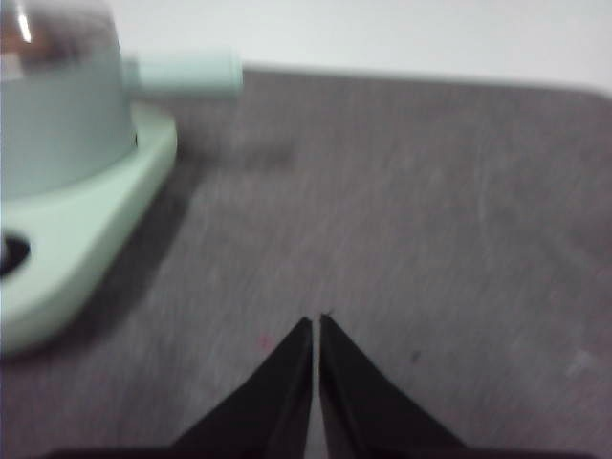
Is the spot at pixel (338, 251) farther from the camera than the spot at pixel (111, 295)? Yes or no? yes
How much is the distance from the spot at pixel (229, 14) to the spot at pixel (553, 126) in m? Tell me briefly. Around 0.484 meters, point to point.
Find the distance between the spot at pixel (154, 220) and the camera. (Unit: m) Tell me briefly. Depth: 0.347 meters.
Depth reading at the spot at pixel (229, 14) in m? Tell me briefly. Maybe 0.649 meters.
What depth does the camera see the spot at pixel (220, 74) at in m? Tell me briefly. Somewhere near 0.308 meters.
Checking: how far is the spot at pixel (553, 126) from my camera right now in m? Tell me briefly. Roughly 0.564 meters.
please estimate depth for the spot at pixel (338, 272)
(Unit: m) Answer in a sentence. It's roughly 0.315 meters from the lens.
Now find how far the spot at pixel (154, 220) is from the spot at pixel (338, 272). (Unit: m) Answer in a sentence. That's roughly 0.154 meters.
